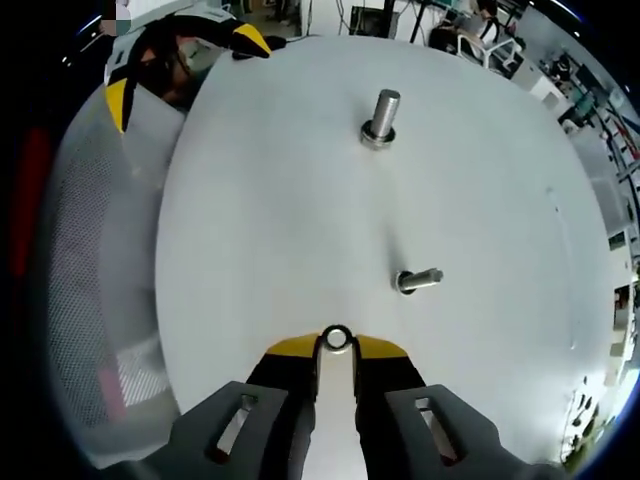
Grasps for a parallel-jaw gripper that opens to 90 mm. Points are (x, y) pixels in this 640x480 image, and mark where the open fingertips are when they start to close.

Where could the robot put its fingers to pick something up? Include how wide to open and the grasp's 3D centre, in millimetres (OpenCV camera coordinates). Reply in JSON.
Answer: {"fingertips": [[381, 292], [446, 270]], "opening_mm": 53, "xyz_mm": [61, 26, 135]}

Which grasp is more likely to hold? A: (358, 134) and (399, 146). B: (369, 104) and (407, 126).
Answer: B

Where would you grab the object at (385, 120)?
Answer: [[365, 102], [401, 137]]

